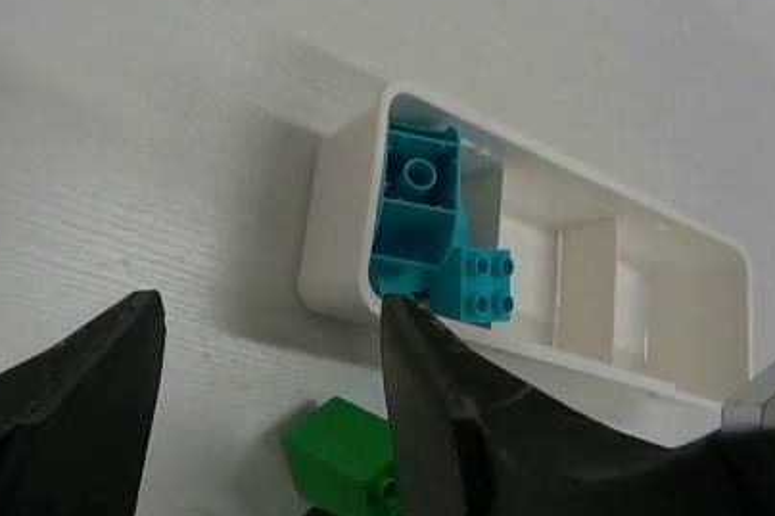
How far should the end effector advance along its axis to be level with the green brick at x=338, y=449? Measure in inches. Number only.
1.3

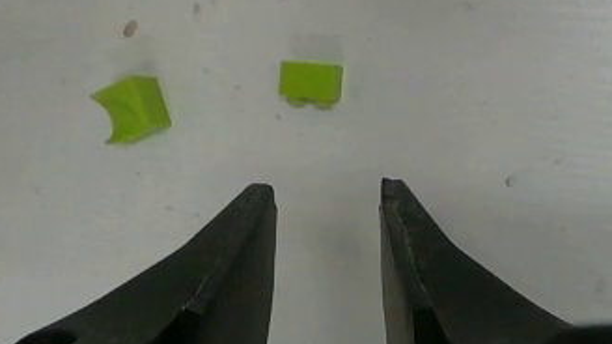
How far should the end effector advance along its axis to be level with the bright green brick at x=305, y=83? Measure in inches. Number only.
2.1

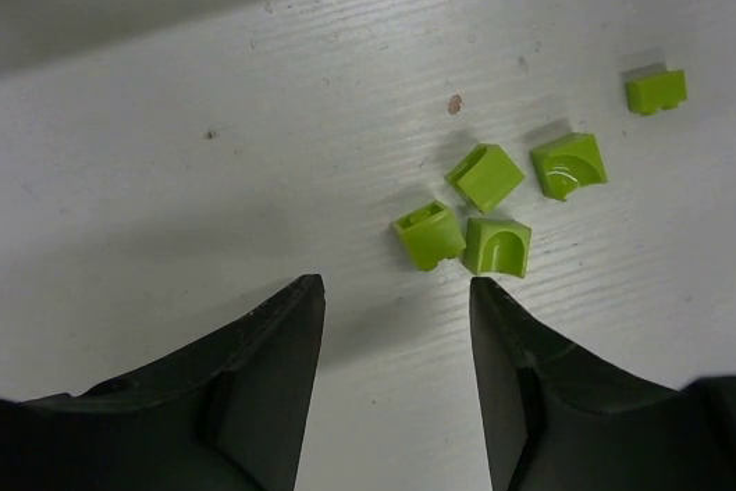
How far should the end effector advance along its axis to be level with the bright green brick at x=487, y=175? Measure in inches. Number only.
1.0

